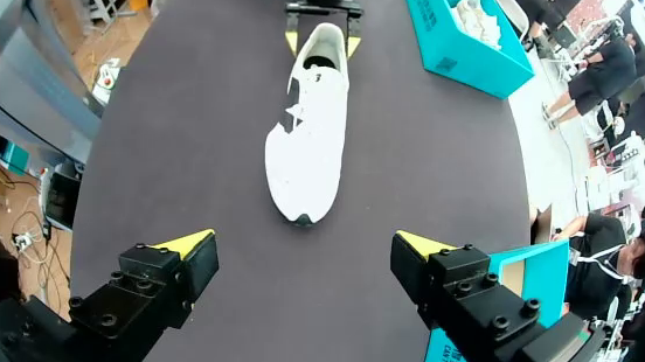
> If the shoebox located at 456,56 rolls and bumps the shoe located at 305,141, does the shoe located at 305,141 get pushed right or left as the camera sees it?
left
> If the shoebox located at 456,56 were pushed sideways until it fit snugly against the shoe located at 305,141, which way would it travel in the photo, right or left?
left
